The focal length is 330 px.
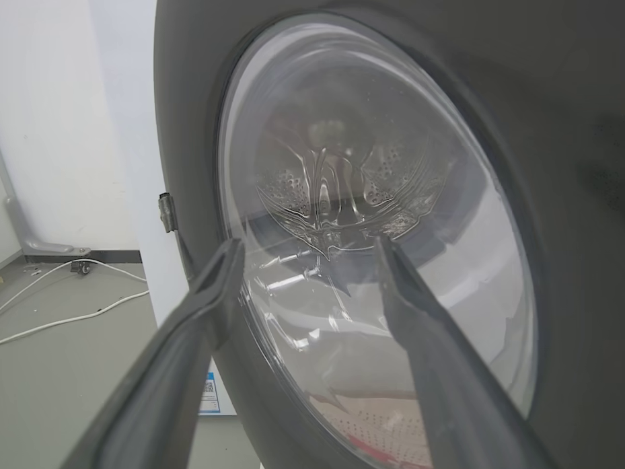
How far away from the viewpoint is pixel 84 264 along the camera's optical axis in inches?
43.74

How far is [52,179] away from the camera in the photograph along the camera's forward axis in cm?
101.9

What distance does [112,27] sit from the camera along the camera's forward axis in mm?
339

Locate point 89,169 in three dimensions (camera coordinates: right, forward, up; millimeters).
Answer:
(-681, 1003, 199)

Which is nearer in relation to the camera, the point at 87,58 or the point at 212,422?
the point at 212,422

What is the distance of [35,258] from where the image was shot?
1122mm

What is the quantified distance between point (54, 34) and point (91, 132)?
25.9 cm

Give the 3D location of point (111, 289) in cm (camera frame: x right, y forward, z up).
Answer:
(-62.3, 102.5, -17.1)

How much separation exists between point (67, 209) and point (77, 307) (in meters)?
0.330

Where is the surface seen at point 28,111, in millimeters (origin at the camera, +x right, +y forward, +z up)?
(-817, 925, 354)

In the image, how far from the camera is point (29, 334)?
33.57 inches

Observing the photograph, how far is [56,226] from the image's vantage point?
1.088 m

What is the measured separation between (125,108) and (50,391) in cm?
68.0

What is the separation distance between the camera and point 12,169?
1.003 meters

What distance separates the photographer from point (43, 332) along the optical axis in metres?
0.857

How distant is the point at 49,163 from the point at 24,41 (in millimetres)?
338

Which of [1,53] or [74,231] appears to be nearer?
[1,53]

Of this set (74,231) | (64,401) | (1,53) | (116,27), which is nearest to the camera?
(116,27)

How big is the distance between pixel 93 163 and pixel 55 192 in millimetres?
175

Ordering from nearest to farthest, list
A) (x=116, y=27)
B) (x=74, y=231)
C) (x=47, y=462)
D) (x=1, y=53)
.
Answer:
1. (x=116, y=27)
2. (x=47, y=462)
3. (x=1, y=53)
4. (x=74, y=231)

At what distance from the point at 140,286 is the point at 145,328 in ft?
0.689

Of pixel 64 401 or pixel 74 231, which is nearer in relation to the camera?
pixel 64 401

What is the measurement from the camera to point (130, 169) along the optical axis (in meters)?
0.408
